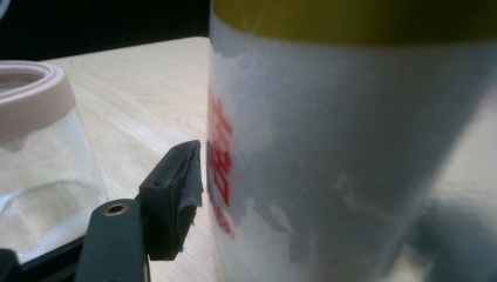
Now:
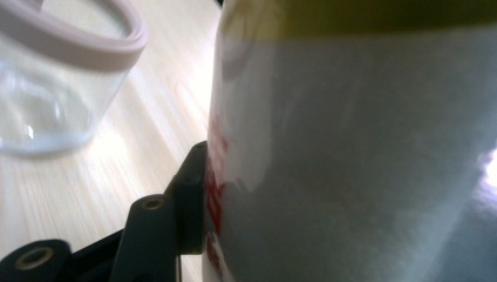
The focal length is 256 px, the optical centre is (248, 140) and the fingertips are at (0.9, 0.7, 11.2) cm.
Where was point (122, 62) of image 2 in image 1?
[54, 105]
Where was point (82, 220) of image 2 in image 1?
out of view
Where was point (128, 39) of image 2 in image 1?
[34, 84]
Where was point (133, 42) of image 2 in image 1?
[42, 84]
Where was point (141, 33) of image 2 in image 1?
[51, 74]
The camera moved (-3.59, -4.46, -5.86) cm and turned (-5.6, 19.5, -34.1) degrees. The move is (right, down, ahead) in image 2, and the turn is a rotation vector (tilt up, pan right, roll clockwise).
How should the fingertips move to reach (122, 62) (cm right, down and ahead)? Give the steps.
In image 1: (54, 105)
Lens distortion: small
With the camera's turn undone = (54, 105) rotated by (5.6, -19.5, 34.1) degrees = (-51, -124)
Shift in y = -124 - 62 = -186 px
Pixels from centre = -124 - 140 = -264 px
Depth = (focal length * move down - pixels from centre * move ahead) / shift = (256 * (-4.46) - (-264) * (-5.86)) / (-186) = (-1141.76 - 1547.04) / (-186) = -2688.8 / (-186) = 14.5 cm
Right of the camera = (x - centre x) * depth / focal length = (122 - 248) * 14.5 / 256 = -7.1 cm
Down from the camera = (y - centre y) * depth / focal length = (62 - 140) * 14.5 / 256 = -4.4 cm
Offset = (right, down, depth) - fingertips = (-7.1, -4.4, 14.5) - (0.9, 0.7, 11.2) = (-8.0, -5.1, 3.3) cm
Would closing now pinch that exact spot? no
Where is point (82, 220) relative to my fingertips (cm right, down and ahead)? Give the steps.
In image 1: out of view, so can't triangulate
Estimated depth ~ 15.4 cm
Right of the camera = (x - centre x) * depth / focal length = (82 - 248) * 15.4 / 256 = -10.0 cm
Down from the camera = (y - centre y) * depth / focal length = (220 - 140) * 15.4 / 256 = 4.8 cm
Offset = (right, down, depth) - fingertips = (-10.0, 4.8, 15.4) - (0.9, 0.7, 11.2) = (-10.9, 4.1, 4.2) cm
Would closing now pinch that exact spot? no
